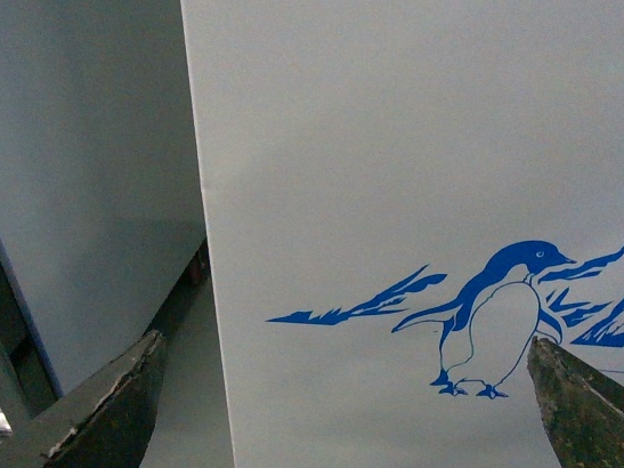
For this image, is the point at (x=446, y=411) less than 0.1 m away from the camera? (Y/N)
Answer:
N
Q: distance between the point at (x=543, y=29) and the point at (x=446, y=411)? Round it.
Answer:
In the real scene, the point at (x=543, y=29) and the point at (x=446, y=411) are separated by 0.25 m, point to point.
What's the camera depth reading for the point at (x=430, y=71)? Round it.
Answer:
Seen from the camera, the point at (x=430, y=71) lies at a depth of 0.21 m.
At what distance from the camera does the point at (x=432, y=15) appear? Round it.
Answer:
From where the picture was taken, the point at (x=432, y=15) is about 0.20 m away.
How far is the point at (x=440, y=135) from me, looking through this camera? Round it.
Answer:
The camera sees the point at (x=440, y=135) at a depth of 0.23 m.
How far into the scene is the point at (x=256, y=345), counting from the camera? Round it.
Answer:
The picture puts the point at (x=256, y=345) at a depth of 0.31 m.
Please identify which of the point at (x=543, y=29) and the point at (x=365, y=381) is nearest the camera.
Answer:
Between the point at (x=543, y=29) and the point at (x=365, y=381), the one that comes first in depth is the point at (x=543, y=29).
Estimate, in the real 3D scene, the distance from the point at (x=430, y=71) to the point at (x=440, y=135). Round it.
Answer:
The segment joining the point at (x=430, y=71) and the point at (x=440, y=135) has a length of 0.03 m.
